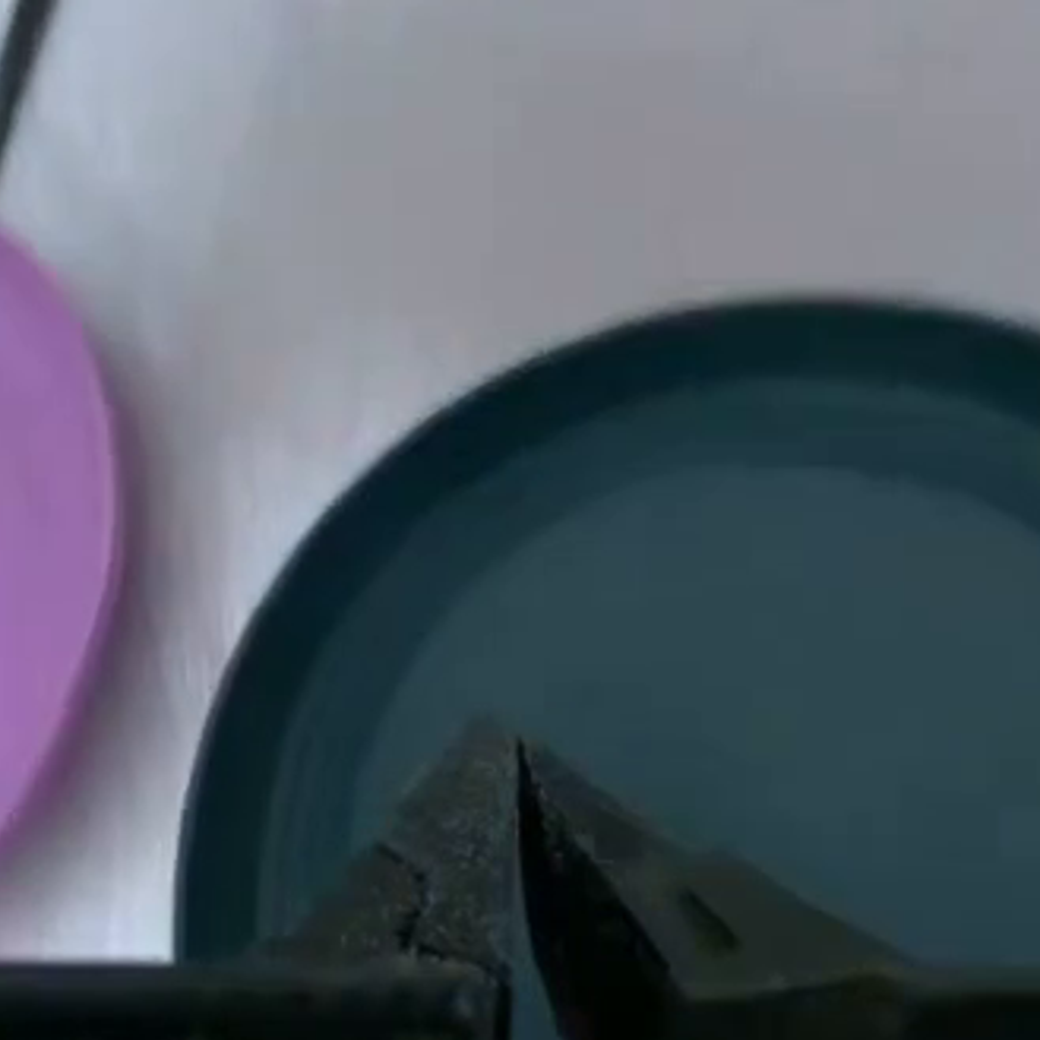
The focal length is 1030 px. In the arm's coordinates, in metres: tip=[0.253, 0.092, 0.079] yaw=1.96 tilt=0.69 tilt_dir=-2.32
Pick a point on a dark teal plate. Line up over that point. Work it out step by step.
Dark teal plate: pixel (899, 602)
Going straight down, the gripper lands at: (608, 785)
Error right in the picture ≈ 0.051 m
Error up in the picture ≈ 0.030 m
Picture right, in the arm's axes = (cos(yaw), sin(yaw)) = (cos(1.96), sin(1.96)) = (-0.379, 0.925)
Picture up, in the arm's axes = (-sin(yaw), cos(yaw)) = (-0.925, -0.379)
Move = error right * picture right + error up * picture up = 0.051 * (-0.379, 0.925) + 0.030 * (-0.925, -0.379) = (-0.047, 0.036) m
New position = tip + move = (0.253, 0.092) + (-0.047, 0.036) = (0.206, 0.128) m
Length of the move = sqrt((-0.047)^2 + 0.036^2) = 0.059 m
Lined up before moving (within 0.02 m)? 0.059 >= 0.02, so no
